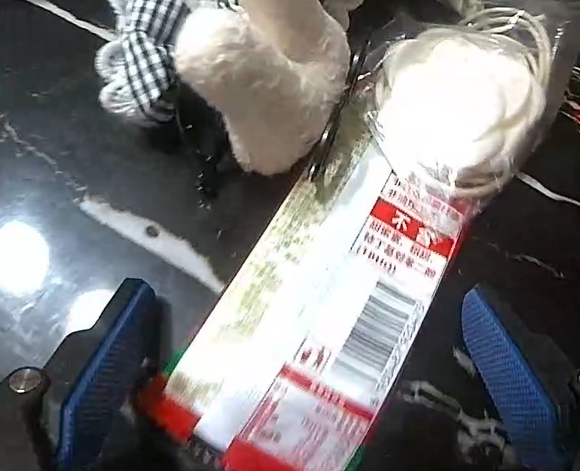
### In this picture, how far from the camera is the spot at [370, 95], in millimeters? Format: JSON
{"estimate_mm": 141}

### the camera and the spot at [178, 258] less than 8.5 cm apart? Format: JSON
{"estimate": false}

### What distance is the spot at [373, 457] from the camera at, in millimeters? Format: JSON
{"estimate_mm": 119}

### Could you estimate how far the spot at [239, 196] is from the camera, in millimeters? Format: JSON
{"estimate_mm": 142}

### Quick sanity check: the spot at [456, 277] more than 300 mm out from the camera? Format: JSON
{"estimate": false}

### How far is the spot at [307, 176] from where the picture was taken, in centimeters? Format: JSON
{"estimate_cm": 13.6}

